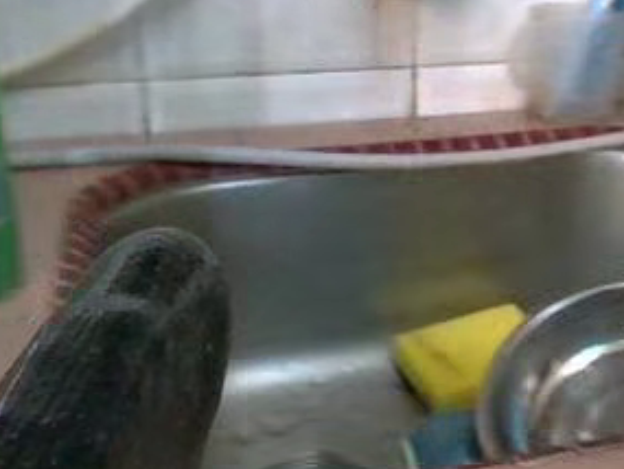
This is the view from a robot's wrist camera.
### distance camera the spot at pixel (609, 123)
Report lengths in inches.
23.7 in

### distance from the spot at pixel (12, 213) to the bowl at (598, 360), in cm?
27.4 cm

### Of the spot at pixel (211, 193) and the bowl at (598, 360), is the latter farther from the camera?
Nope

